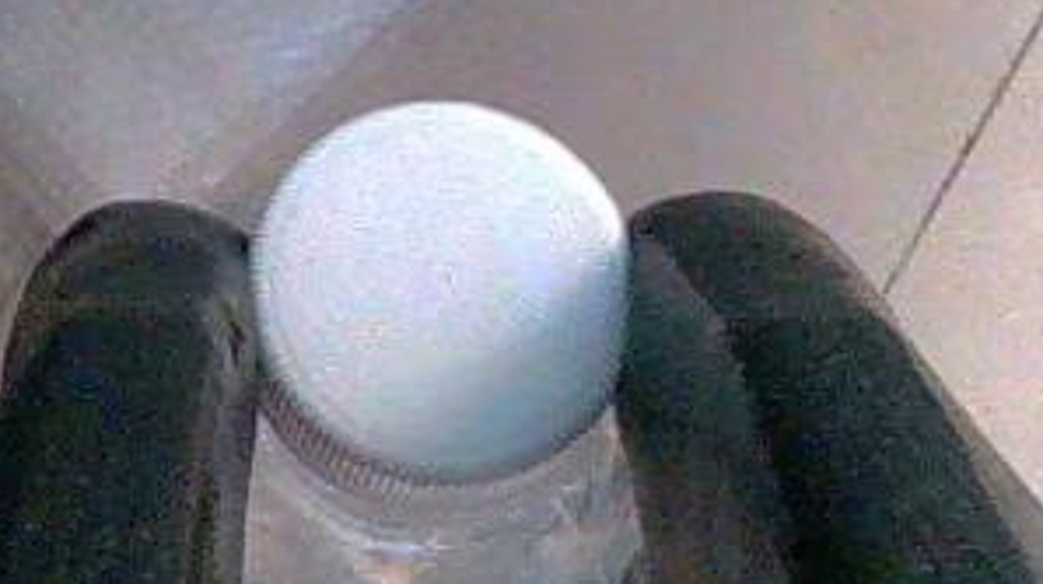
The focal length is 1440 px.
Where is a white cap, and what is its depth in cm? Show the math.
Location: (439, 250)
Edges: (439, 103), (439, 477)
Size in pixels = 477 − 103 = 374 px
True size ≈ 2.6 cm
Distance from the camera = focal length × true size ÷ size in pixels = 1440 × 2.6 ÷ 374 = 10.0 cm
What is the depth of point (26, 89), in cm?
65.2
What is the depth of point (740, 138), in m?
0.631
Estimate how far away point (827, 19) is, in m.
0.630
